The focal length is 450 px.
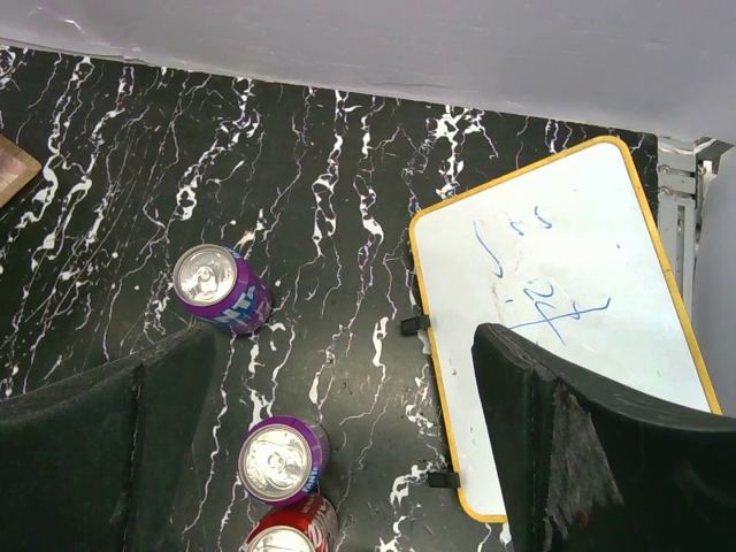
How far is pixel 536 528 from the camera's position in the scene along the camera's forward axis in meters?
0.10

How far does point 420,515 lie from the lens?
0.43 meters

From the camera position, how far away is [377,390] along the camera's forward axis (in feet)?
1.51

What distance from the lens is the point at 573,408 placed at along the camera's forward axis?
85 mm

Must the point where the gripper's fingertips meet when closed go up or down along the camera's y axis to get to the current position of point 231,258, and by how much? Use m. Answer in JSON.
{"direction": "up", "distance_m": 0.035}

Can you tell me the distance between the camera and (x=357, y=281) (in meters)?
0.49

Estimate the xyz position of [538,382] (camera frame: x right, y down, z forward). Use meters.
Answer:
(0.037, 0.022, 0.099)

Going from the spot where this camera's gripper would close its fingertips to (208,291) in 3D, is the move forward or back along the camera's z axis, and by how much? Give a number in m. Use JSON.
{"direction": "forward", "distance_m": 0.223}

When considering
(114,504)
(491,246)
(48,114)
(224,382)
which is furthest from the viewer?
(48,114)

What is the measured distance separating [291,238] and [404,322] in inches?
6.37

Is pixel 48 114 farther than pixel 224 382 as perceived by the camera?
Yes

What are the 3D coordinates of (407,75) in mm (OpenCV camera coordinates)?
(46, -242, 533)

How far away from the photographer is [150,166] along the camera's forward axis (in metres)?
0.54

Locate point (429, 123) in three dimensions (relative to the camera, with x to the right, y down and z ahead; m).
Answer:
(0.073, -0.189, 0.546)

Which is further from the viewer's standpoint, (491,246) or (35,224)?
(35,224)

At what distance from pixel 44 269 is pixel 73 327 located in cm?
7.9

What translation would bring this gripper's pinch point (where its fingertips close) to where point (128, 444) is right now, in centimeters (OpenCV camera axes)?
(-4.1, 1.6, -5.9)

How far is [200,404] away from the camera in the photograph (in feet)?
0.45

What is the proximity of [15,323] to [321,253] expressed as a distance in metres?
0.34

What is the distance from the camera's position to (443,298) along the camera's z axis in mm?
444

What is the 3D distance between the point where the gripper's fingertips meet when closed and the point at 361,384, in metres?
0.32

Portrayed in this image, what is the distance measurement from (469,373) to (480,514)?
0.12 meters

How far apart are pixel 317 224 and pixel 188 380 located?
39.9 centimetres

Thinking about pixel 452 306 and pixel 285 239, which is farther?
pixel 285 239

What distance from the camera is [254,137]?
545mm

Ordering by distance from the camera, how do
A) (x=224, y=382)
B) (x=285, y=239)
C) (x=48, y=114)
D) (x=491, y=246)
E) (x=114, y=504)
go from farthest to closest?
1. (x=48, y=114)
2. (x=285, y=239)
3. (x=224, y=382)
4. (x=491, y=246)
5. (x=114, y=504)
